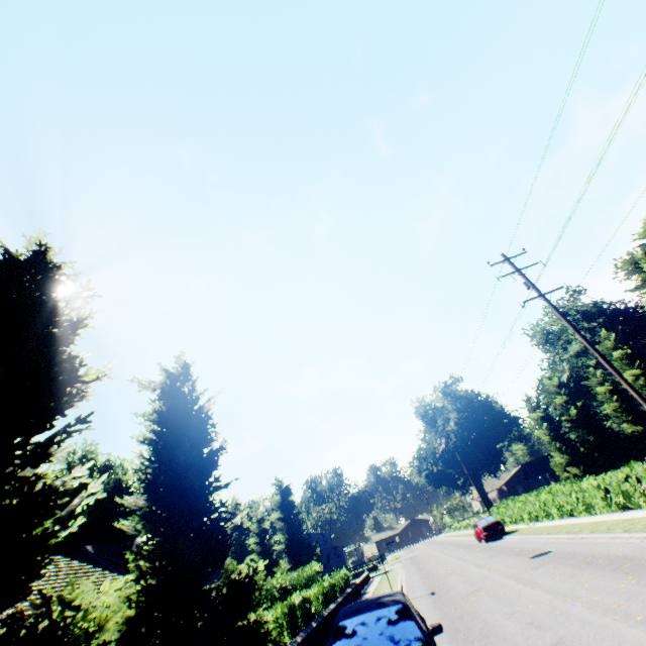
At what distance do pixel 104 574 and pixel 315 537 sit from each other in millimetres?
76741

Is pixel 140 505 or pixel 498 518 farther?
pixel 498 518

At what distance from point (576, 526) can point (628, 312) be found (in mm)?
58198

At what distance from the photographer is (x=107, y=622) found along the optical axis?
4395 millimetres

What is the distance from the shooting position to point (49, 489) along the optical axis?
518cm

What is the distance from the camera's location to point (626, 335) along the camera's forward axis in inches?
2036

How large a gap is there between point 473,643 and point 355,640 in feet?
15.0

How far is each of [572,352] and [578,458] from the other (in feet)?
72.5

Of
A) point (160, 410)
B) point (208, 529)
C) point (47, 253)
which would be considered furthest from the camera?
point (160, 410)

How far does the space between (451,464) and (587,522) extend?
42.4 meters

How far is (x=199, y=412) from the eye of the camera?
37.6 feet

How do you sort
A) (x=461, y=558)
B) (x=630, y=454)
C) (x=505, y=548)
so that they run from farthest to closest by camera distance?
(x=630, y=454), (x=461, y=558), (x=505, y=548)

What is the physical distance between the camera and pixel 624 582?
25.4 feet

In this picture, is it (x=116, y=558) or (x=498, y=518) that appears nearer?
(x=116, y=558)

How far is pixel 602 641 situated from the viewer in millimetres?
5605

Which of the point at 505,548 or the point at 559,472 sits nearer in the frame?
the point at 505,548

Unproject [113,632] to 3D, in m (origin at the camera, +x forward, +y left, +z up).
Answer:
(4.36, 2.82, -4.17)

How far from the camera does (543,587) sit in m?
9.68

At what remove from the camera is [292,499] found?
50375 mm

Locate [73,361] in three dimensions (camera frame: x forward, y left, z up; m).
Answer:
(6.27, 4.85, -0.75)

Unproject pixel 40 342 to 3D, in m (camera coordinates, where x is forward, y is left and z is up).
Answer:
(6.48, 5.66, -0.39)

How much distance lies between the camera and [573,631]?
20.8 ft

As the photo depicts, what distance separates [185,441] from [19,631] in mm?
7269
